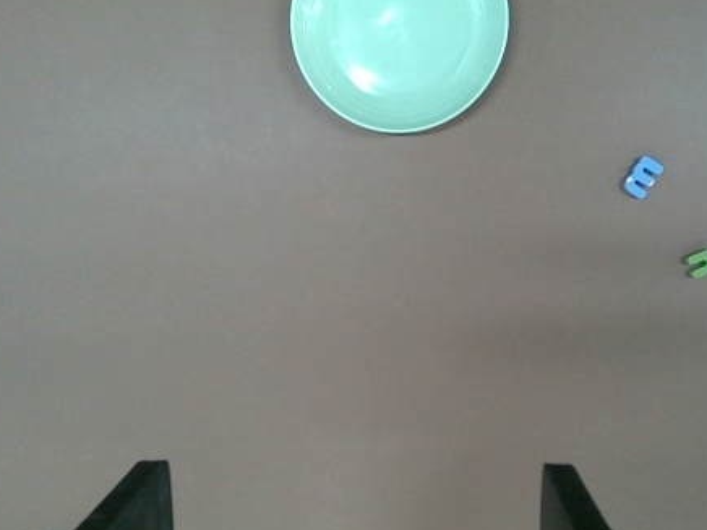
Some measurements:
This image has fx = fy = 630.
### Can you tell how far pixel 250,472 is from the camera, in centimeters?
67.7 centimeters.

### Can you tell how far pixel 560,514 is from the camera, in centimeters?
13.0 centimeters.

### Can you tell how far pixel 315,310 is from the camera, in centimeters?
64.3 centimeters.

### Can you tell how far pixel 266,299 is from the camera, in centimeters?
64.6 centimeters.

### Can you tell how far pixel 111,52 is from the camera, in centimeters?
62.6 centimeters.

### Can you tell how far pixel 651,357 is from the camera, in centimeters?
61.5 centimeters.

